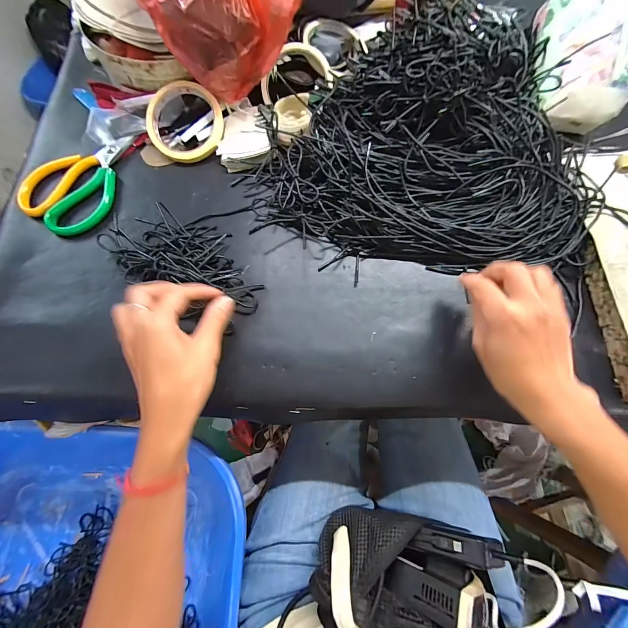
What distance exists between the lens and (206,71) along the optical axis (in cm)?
33.8

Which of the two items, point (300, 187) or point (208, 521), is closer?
point (300, 187)

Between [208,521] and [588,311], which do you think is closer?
[588,311]

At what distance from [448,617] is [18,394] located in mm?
459

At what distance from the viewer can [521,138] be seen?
0.331 m

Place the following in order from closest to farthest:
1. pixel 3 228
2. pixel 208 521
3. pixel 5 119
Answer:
pixel 3 228
pixel 208 521
pixel 5 119

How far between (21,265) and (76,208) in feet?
0.288

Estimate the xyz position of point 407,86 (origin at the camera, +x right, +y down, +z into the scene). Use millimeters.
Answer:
(102, -247, 319)

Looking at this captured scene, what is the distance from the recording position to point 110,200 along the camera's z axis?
36.0 centimetres

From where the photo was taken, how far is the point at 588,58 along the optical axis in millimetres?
331

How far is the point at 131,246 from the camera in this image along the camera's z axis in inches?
12.68

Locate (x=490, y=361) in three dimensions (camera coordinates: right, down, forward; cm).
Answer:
(14.8, 4.0, 24.7)

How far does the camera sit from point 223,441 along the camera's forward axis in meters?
0.913

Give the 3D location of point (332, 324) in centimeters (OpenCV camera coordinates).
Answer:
(2.0, 1.1, 31.2)

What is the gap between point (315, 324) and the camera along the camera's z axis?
31.2 centimetres

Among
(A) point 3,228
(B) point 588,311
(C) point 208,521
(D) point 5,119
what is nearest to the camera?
(B) point 588,311

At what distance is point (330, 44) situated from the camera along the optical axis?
41.3 centimetres

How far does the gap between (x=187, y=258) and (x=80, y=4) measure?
326mm

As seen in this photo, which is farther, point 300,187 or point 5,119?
point 5,119

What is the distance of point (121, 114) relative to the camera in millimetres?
366

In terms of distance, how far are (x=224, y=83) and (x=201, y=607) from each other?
2.363ft

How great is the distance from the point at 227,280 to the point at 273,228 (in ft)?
0.284

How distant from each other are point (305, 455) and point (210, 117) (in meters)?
0.464
